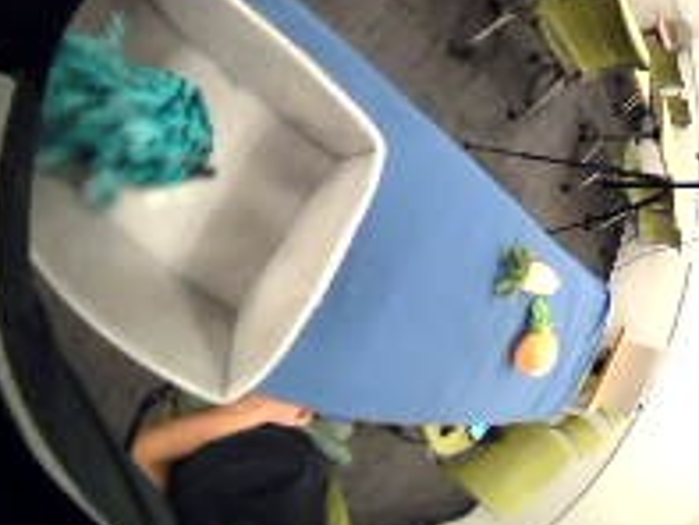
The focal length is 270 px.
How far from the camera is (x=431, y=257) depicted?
35.6cm

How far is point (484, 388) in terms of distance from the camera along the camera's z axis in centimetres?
46.9

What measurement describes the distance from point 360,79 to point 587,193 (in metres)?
1.927

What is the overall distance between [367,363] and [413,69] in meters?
1.079

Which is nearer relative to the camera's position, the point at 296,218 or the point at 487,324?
the point at 296,218

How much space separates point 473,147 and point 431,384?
1014 millimetres

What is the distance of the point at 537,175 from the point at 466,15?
3.124ft

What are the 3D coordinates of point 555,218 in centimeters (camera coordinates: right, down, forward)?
(122.2, -21.1, 129.1)

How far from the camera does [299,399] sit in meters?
0.354

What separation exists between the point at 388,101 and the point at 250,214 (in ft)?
0.676

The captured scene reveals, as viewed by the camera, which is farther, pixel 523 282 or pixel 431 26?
pixel 431 26

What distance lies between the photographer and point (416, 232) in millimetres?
340

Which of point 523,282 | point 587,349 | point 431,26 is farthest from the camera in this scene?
point 431,26

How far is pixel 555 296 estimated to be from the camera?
1.512 feet

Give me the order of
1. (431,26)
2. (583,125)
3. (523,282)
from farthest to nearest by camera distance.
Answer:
(583,125) → (431,26) → (523,282)

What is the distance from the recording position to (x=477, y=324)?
416 mm

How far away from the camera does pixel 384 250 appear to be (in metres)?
0.333

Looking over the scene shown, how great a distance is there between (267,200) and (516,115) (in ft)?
4.505

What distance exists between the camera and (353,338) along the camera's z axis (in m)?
0.353

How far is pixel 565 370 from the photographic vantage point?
55.4 cm

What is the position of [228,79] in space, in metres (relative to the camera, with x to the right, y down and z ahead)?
(-0.127, -0.164, 0.214)

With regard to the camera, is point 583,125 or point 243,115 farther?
point 583,125

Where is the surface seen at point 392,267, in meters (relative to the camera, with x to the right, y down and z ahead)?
(0.053, 0.008, 0.342)
